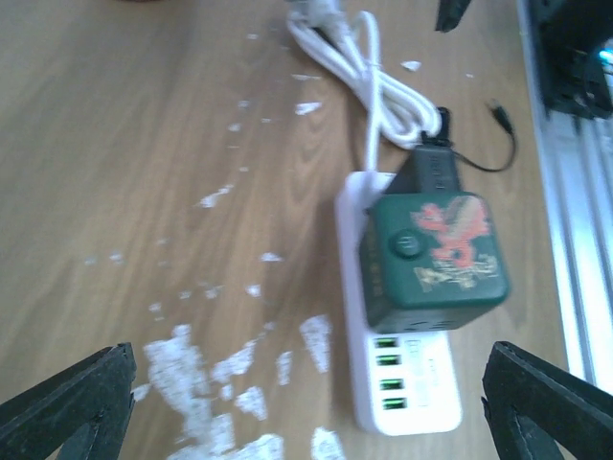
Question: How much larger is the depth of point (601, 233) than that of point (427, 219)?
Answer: Approx. 5.2 inches

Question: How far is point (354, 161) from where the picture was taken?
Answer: Approx. 11.6 inches

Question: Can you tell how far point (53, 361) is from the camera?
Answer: Approx. 8.0 inches

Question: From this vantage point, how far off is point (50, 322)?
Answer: Approx. 8.3 inches

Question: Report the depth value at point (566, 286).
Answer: Approx. 10.9 inches

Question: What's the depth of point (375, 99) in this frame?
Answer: Approx. 11.3 inches

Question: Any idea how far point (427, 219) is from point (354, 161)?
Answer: Approx. 5.2 inches

